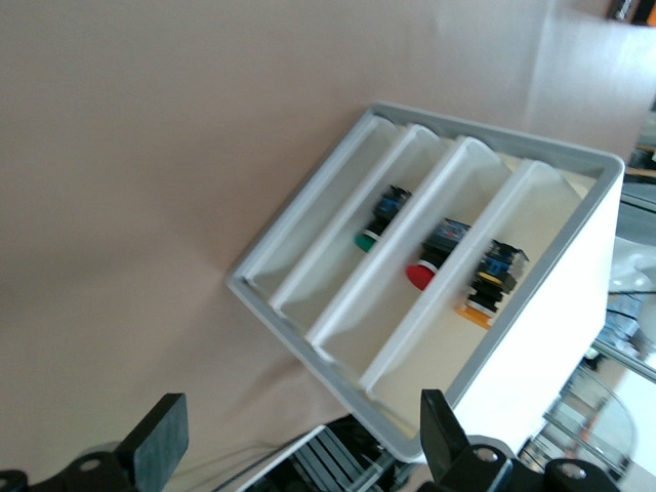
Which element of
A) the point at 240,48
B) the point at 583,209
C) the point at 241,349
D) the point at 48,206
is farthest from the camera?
the point at 241,349

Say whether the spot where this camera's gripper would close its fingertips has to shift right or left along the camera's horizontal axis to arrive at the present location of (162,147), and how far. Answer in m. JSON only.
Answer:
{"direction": "left", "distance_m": 0.143}

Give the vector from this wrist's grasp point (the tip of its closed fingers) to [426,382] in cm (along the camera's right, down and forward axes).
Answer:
(9.6, 5.6, 19.0)

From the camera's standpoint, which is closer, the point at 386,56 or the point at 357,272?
the point at 357,272

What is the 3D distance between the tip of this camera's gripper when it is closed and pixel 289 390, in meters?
0.516

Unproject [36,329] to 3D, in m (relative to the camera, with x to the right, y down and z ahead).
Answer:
(-0.269, 0.072, 0.359)

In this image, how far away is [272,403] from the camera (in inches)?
24.94

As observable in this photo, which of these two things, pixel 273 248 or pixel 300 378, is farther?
pixel 300 378

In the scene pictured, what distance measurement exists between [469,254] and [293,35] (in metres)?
0.273

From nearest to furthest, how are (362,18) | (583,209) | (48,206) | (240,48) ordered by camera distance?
(583,209)
(48,206)
(240,48)
(362,18)

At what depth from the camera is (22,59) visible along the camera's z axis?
0.903 ft

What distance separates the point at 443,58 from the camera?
54.0cm

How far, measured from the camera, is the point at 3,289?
1.078 feet

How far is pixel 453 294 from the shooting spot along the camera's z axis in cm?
35.8

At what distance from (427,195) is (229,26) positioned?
23.8 centimetres

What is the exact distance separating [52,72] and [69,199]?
3.88 inches

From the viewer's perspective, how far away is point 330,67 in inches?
17.13

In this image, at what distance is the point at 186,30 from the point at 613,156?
0.360m

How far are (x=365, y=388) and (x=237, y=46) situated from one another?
32.4 cm

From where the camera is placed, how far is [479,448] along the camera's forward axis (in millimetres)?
107

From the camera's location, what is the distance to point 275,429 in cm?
67.1

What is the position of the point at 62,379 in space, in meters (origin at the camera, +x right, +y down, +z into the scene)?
(-0.270, 0.130, 0.395)

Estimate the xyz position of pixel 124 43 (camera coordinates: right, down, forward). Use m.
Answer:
(-0.162, -0.162, 0.308)

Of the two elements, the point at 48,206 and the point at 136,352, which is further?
the point at 136,352

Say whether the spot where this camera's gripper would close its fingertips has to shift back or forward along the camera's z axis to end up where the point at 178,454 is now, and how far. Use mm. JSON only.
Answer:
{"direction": "back", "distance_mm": 22}

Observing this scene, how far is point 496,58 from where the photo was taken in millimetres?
615

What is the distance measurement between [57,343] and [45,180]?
0.162 m
